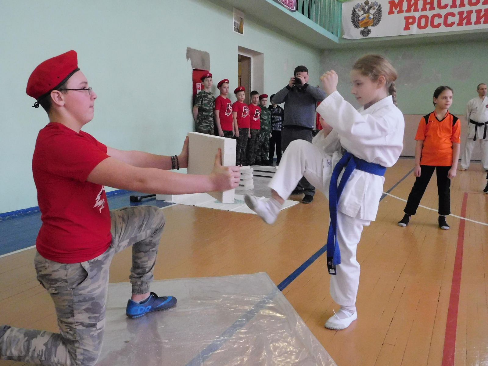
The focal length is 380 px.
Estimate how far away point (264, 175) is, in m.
6.520
